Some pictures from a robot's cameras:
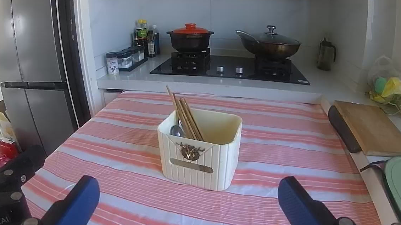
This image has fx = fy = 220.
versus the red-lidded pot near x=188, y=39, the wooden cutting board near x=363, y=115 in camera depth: closer
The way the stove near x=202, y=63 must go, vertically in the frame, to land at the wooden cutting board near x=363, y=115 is down.
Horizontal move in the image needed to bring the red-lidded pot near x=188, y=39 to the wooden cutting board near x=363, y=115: right.
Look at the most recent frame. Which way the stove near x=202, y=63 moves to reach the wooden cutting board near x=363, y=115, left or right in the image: right.
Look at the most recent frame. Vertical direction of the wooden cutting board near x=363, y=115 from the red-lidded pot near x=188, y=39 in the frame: down
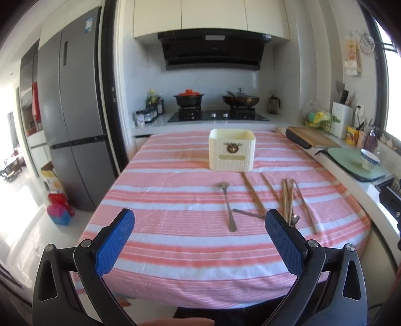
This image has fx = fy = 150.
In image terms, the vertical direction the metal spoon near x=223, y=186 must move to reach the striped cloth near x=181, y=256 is down.
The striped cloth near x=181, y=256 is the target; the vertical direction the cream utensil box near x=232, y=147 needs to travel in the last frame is down.
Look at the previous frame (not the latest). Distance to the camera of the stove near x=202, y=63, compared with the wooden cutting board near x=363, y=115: farther.
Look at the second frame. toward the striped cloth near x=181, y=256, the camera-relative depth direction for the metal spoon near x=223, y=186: closer
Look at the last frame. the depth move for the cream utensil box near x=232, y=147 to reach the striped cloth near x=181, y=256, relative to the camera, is closer
